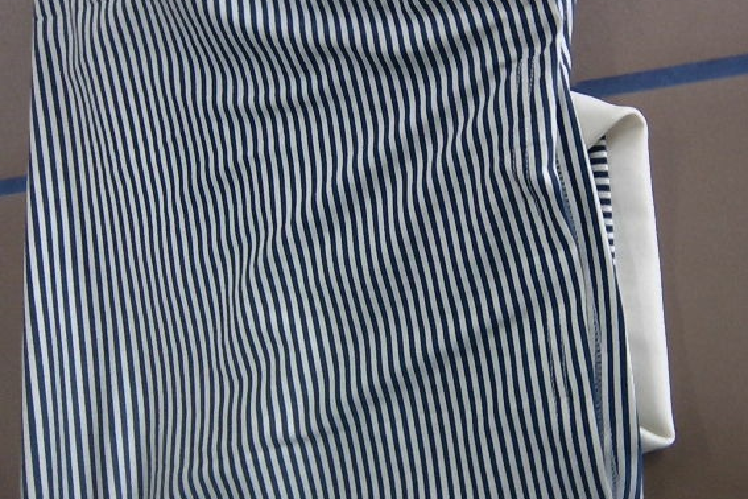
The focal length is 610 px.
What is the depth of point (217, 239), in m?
0.34
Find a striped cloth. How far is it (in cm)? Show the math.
Location: (326, 317)
Opposite edges: (28, 243), (608, 243)
Size in the image = 608 - 28 = 580 px
True size ≈ 32.5 cm
Depth = focal length · true size / size in the image = 610 · 32.5 / 580 = 34.2 cm
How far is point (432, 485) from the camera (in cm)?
30.8
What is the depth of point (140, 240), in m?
0.34
